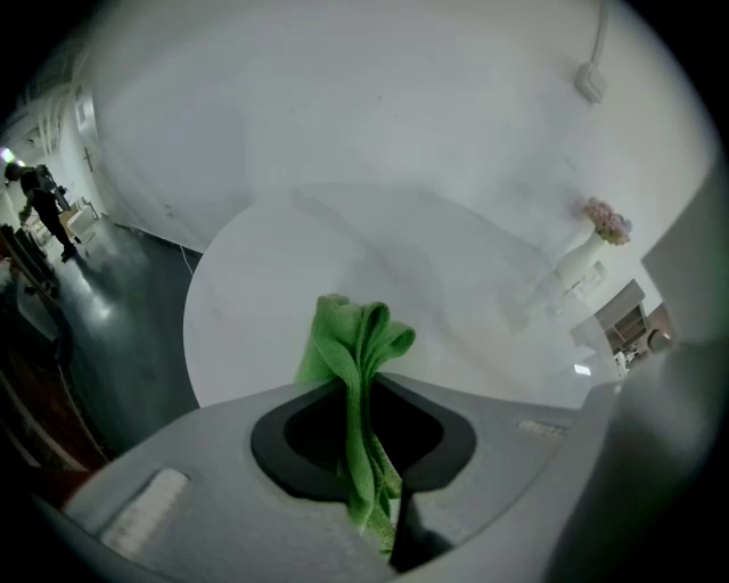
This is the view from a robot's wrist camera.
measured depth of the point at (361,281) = 17.8cm
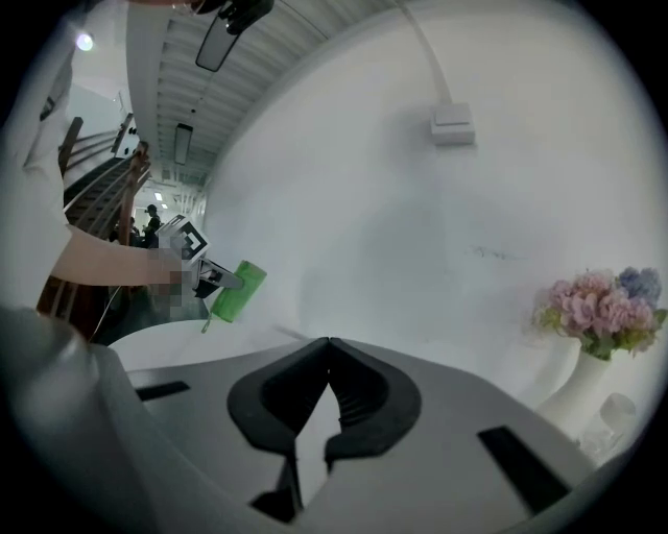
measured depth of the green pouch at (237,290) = 32.5cm
